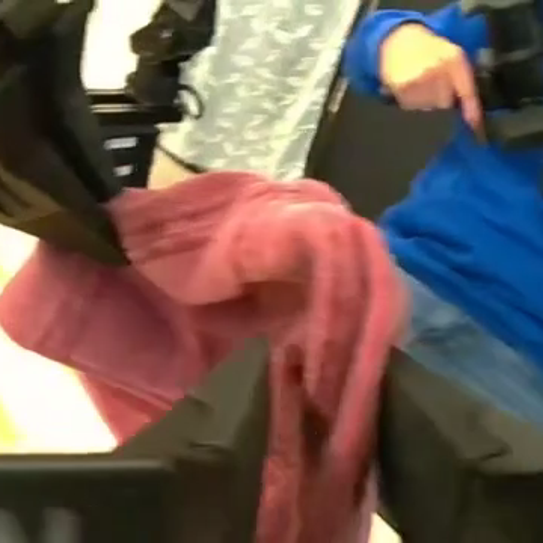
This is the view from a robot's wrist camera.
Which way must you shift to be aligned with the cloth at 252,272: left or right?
Horizontally, the cloth at 252,272 is offset from the gripper to the left.
